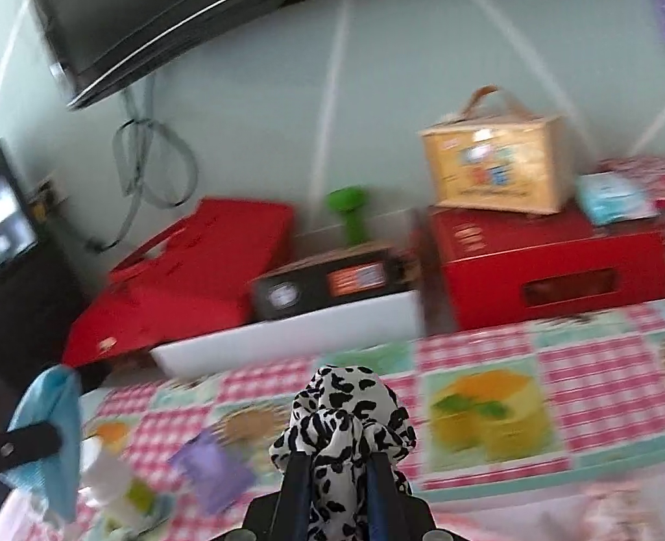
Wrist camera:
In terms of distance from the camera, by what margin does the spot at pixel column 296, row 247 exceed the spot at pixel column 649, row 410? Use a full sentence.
Subtracting the depth of the spot at pixel column 649, row 410 from that of the spot at pixel column 296, row 247 gives 55.5 centimetres.
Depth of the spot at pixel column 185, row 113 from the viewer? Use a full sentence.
Measured from the camera, the spot at pixel column 185, row 113 is 72.2 centimetres away.
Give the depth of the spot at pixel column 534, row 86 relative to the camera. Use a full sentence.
The spot at pixel column 534, row 86 lies at roughly 59.0 centimetres from the camera.
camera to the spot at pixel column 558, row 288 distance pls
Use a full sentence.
The distance between the lens and the spot at pixel column 558, row 288 is 46.0 centimetres.
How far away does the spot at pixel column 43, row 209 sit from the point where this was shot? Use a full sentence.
In this image, the depth of the spot at pixel column 43, row 209 is roughly 78.3 centimetres.
